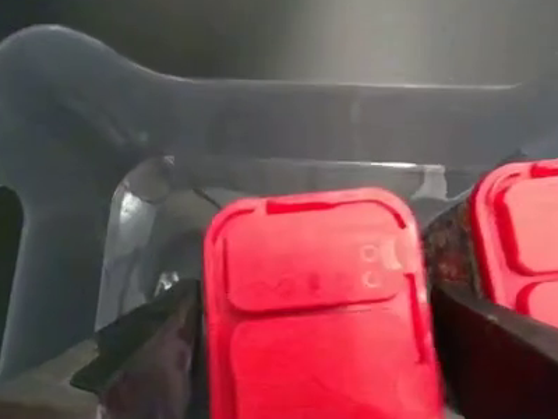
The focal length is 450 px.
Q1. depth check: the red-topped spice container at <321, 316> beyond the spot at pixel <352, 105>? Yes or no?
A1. No.

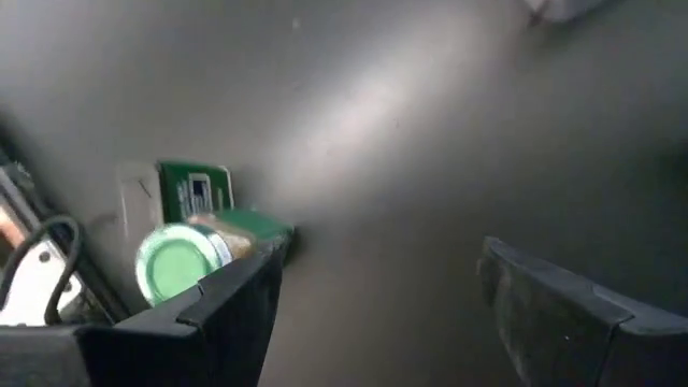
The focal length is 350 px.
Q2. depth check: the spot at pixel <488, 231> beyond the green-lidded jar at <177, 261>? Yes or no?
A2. Yes.

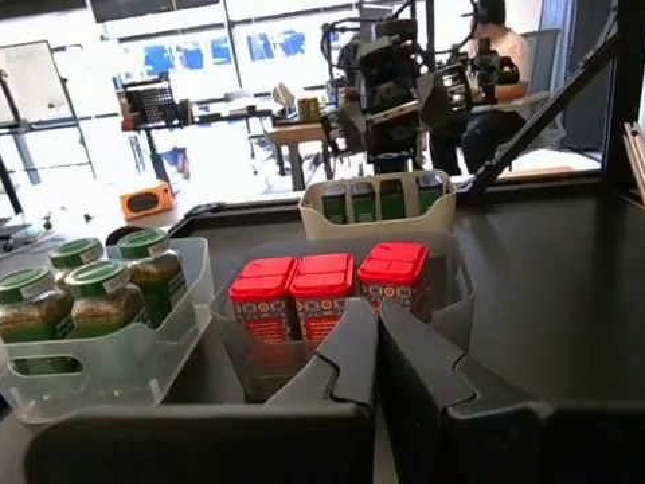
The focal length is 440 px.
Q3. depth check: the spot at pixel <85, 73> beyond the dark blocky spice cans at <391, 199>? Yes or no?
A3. Yes.

